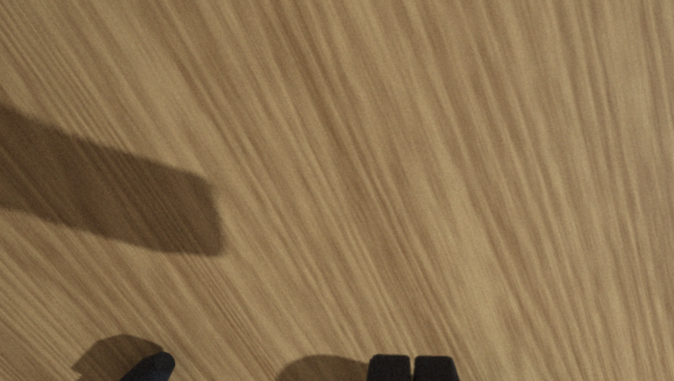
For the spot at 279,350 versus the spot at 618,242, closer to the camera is the spot at 618,242.
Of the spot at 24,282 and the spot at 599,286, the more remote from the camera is the spot at 24,282.
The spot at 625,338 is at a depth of 14.3 centimeters.
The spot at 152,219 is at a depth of 14.4 centimeters.
